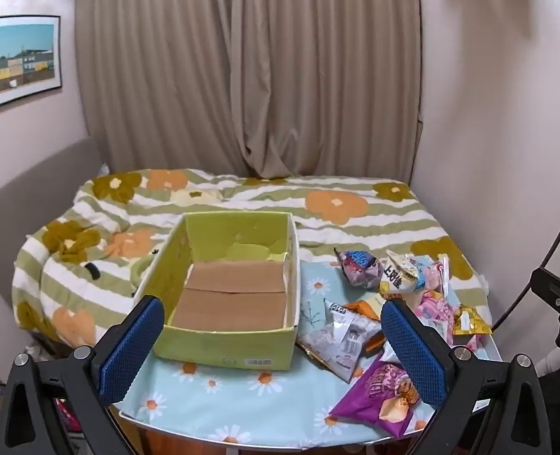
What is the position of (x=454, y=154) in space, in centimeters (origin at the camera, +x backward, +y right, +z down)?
(-104.1, 88.3, -36.4)

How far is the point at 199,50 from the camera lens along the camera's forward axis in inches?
45.45

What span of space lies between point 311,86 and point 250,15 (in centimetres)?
53.9

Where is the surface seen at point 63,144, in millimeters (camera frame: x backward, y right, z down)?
(-1085, -1309, -500)

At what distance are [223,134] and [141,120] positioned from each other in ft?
1.790

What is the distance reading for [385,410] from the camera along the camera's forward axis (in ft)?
0.848

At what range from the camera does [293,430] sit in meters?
0.289

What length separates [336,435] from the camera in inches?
10.84

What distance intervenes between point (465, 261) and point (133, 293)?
1242mm

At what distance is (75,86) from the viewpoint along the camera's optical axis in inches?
42.85

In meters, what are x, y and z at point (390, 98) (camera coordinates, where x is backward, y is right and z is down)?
(-1.316, 0.674, -0.777)

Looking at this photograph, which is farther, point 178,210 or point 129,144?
point 129,144

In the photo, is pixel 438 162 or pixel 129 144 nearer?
pixel 438 162

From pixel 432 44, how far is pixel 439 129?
1.695 ft

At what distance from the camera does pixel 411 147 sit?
4.659ft

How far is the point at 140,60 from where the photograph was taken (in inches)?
44.41

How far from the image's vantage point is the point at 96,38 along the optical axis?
95.3 cm

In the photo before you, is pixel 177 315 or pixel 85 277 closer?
pixel 177 315

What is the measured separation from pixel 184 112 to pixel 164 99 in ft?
0.525

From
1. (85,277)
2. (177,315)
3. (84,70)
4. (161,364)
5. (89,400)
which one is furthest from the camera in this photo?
(84,70)

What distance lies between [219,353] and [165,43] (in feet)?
5.154

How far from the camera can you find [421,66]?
1.166 meters

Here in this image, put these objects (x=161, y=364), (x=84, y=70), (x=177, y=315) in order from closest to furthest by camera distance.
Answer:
(x=161, y=364) < (x=177, y=315) < (x=84, y=70)
